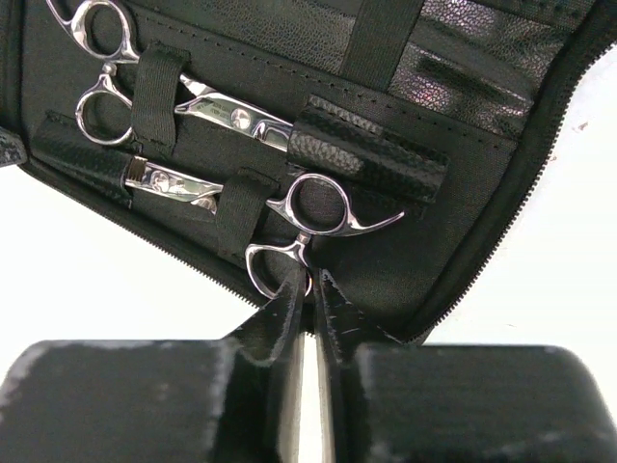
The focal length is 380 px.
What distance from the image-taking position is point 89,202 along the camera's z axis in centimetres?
17.5

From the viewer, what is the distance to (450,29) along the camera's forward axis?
0.116m

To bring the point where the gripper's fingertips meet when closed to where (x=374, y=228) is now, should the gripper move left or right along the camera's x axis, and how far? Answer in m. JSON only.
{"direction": "right", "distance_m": 0.024}

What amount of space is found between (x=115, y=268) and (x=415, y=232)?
0.155 metres

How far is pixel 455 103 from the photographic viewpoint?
122 mm

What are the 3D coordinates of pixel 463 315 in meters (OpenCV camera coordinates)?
(0.060, 0.032, 0.149)

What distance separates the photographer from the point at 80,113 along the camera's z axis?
159mm

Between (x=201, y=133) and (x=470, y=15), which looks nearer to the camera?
(x=470, y=15)

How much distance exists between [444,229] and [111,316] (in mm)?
182

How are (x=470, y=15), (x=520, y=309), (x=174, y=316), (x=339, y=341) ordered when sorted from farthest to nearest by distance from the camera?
(x=174, y=316)
(x=520, y=309)
(x=470, y=15)
(x=339, y=341)

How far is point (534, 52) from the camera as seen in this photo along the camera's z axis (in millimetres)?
111

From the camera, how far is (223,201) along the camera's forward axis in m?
0.152

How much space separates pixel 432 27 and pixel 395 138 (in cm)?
3.5

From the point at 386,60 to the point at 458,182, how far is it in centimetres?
4.8

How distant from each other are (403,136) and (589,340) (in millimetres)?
101

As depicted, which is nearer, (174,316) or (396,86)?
(396,86)

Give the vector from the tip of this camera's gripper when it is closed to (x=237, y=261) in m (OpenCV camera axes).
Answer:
(-0.031, -0.005, 0.011)

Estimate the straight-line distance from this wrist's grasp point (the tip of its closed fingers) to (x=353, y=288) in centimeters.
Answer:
1.8

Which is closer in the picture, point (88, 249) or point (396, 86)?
point (396, 86)

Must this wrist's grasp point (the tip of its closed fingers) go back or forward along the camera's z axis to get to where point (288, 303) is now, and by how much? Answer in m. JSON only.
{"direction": "back", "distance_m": 0.043}

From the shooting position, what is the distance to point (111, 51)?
0.153 meters

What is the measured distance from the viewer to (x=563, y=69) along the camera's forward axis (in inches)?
4.31

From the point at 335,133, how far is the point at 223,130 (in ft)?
0.154

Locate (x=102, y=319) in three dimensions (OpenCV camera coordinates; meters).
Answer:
(-0.119, 0.048, 0.212)

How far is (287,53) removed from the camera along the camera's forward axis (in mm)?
134

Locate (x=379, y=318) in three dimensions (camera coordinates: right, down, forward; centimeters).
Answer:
(2.7, 3.4, 15.3)

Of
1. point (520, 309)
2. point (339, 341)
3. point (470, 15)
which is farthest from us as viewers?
point (520, 309)
